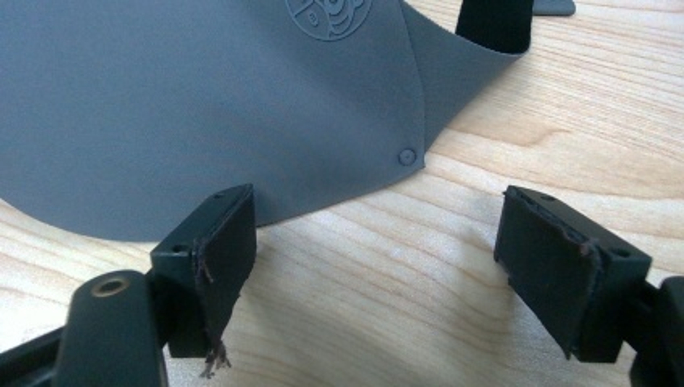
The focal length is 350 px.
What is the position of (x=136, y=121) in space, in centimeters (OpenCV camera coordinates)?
(-6.1, -2.1, 10.4)

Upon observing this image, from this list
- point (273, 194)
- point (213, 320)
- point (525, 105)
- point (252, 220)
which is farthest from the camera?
point (525, 105)

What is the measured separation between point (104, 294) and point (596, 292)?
0.279ft

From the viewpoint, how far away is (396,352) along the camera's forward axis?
0.095 metres

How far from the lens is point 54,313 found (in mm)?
103

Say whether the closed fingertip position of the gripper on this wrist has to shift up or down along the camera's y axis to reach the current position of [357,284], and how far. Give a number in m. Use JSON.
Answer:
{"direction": "down", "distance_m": 0.021}

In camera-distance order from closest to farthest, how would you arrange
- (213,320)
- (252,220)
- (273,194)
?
(213,320)
(252,220)
(273,194)

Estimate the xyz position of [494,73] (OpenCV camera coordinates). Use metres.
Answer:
(0.050, -0.039, 0.114)

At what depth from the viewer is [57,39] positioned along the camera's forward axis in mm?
97

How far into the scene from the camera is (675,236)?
0.359 ft

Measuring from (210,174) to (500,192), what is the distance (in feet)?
0.311

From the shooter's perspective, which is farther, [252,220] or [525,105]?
[525,105]

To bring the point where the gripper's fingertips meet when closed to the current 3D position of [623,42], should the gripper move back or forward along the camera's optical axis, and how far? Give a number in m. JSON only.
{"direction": "forward", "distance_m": 0.037}

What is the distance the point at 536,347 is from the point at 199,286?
89mm

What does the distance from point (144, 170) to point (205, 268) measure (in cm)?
5.8

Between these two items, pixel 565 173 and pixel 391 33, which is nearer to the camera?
pixel 391 33

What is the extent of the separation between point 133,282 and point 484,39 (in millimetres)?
153

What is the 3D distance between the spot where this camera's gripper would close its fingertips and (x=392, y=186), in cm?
1.4

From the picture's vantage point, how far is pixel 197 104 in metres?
0.103

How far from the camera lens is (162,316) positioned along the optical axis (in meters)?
0.064

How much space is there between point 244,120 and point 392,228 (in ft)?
0.186

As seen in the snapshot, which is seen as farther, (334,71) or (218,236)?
(334,71)

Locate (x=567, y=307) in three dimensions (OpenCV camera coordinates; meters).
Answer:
(0.044, 0.022, 0.067)

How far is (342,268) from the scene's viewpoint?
0.106 m

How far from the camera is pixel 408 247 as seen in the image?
0.109 meters

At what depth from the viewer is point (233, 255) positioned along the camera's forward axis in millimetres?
79

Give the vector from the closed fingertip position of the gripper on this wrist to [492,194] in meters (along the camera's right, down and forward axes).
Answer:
(0.042, -0.006, 0.005)
